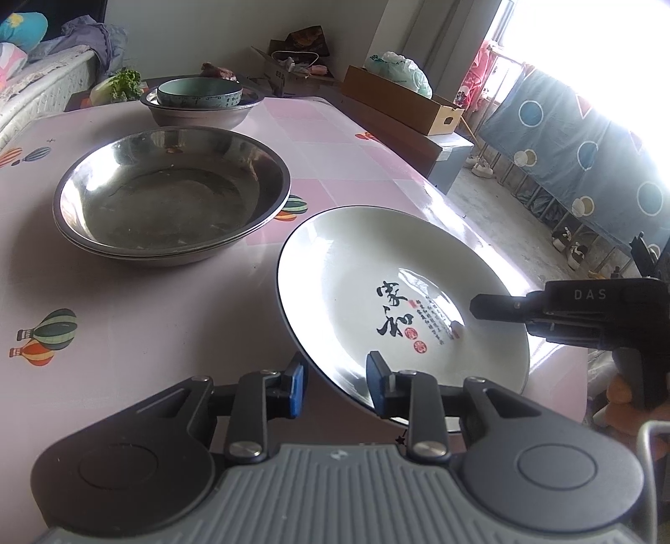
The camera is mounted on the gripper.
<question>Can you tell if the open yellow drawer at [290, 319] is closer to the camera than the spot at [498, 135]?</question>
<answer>not found</answer>
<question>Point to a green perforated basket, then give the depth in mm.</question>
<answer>not in frame</answer>
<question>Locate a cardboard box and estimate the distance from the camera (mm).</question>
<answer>[402, 101], 886 mm</answer>
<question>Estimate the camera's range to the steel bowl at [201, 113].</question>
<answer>294 mm</answer>
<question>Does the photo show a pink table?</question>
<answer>yes</answer>
